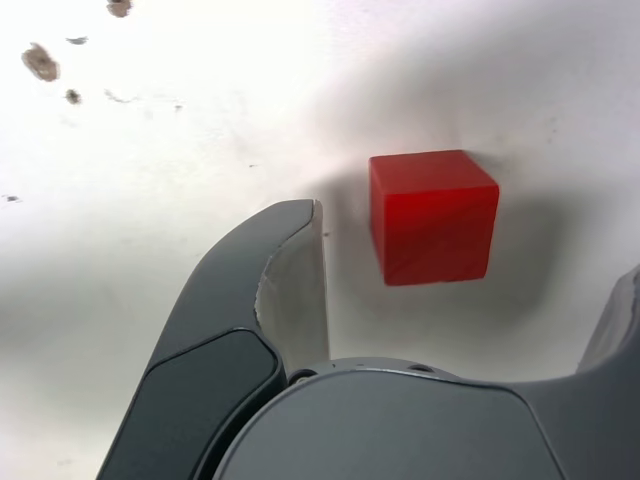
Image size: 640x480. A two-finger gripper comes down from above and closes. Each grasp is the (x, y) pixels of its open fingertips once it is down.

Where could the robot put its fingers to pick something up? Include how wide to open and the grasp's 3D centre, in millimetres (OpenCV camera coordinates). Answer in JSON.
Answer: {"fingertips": [[377, 281], [408, 101]], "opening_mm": 83, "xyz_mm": [31, -16, 166]}

